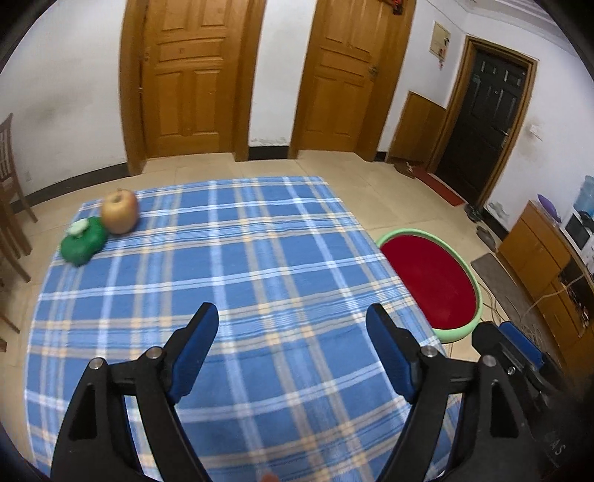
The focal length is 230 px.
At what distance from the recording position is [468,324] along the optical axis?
26.5cm

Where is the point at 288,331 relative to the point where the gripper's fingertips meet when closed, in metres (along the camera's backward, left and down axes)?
(-0.100, 0.006, 0.056)

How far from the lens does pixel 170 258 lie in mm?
273

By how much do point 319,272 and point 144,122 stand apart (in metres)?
1.977

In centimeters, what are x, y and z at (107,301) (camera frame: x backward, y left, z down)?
(-20.4, 22.9, 6.9)

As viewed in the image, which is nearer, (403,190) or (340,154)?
(403,190)

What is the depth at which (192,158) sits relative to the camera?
168.3 cm

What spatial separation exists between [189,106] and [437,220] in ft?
7.298

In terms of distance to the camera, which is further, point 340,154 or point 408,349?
point 340,154

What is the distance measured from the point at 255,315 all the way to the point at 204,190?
27.2cm

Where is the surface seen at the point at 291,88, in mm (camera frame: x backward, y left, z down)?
(-1442, 23, -1196)

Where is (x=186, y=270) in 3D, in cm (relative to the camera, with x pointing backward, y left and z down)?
(-26.4, 13.6, 3.1)

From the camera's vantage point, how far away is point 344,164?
203.5 cm

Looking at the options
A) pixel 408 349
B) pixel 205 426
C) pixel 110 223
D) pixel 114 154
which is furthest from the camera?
pixel 114 154

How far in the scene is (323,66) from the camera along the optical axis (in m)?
1.529

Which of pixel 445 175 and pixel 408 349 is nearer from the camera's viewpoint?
pixel 408 349

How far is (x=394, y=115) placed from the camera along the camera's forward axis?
190.6 cm

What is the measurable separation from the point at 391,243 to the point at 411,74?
7.449 feet

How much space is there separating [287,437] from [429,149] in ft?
10.220

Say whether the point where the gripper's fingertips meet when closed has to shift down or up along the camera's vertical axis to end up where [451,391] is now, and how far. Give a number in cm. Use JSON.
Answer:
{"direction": "down", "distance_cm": 1.9}

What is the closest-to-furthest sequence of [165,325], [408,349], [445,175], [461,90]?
[408,349] → [165,325] → [461,90] → [445,175]

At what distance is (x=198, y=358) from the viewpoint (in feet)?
0.270

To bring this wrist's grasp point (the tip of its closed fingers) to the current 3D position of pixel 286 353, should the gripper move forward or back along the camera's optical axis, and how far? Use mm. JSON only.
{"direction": "forward", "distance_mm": 81}

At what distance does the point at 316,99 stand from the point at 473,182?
6.538ft

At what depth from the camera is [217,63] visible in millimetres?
1252

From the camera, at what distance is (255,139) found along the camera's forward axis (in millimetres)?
1670

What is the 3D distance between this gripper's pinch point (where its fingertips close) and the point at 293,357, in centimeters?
11.0
